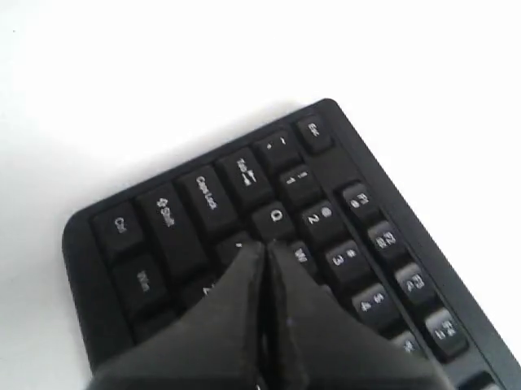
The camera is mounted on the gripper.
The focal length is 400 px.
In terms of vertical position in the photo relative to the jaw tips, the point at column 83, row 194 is further up.
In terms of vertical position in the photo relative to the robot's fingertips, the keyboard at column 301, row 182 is further up.
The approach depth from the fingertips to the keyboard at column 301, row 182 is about 2.4 in.
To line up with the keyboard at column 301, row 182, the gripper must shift right.
